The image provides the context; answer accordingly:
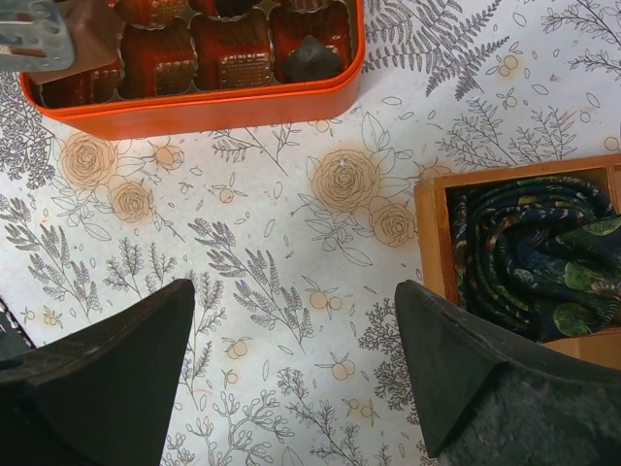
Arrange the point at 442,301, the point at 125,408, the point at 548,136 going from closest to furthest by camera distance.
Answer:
the point at 125,408
the point at 442,301
the point at 548,136

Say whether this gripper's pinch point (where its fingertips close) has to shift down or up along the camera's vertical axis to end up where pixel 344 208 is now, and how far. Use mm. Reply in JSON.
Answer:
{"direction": "up", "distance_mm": 36}

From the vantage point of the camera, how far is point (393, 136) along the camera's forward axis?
268 mm

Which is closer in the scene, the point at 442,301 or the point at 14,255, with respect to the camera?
the point at 442,301

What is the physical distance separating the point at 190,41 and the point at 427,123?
0.491 feet

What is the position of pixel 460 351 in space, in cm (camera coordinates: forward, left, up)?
(9.2, -3.2, -2.6)

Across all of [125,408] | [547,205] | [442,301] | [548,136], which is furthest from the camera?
[548,136]

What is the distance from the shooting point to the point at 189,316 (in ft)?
0.474

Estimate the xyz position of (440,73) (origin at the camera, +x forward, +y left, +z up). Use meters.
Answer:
(0.267, -0.081, 0.100)

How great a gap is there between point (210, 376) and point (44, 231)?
15.0 centimetres

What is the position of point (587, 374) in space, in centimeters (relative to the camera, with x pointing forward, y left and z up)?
(6.8, -4.4, -2.3)

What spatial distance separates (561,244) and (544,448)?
0.164 m

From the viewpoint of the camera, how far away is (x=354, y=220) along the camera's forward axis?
26.9 centimetres

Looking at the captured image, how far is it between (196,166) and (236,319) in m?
0.104

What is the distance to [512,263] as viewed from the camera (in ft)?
0.671

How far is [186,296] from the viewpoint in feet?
0.459

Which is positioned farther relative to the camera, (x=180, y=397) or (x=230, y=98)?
(x=180, y=397)

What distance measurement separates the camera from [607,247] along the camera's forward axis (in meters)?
0.185

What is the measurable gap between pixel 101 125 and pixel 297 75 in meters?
0.120

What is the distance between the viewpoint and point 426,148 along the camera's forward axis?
26.7 centimetres

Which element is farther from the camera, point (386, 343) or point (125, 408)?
point (386, 343)

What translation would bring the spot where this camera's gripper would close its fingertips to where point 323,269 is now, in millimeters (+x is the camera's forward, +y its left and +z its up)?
(121, -14, -3)

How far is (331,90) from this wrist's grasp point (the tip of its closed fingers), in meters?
0.118

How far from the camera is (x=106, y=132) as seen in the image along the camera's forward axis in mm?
259

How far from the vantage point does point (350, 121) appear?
0.884 feet

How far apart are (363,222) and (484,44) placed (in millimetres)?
135

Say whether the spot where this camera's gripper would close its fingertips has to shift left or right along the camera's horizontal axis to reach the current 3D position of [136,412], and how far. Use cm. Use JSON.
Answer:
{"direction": "left", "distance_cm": 3.5}
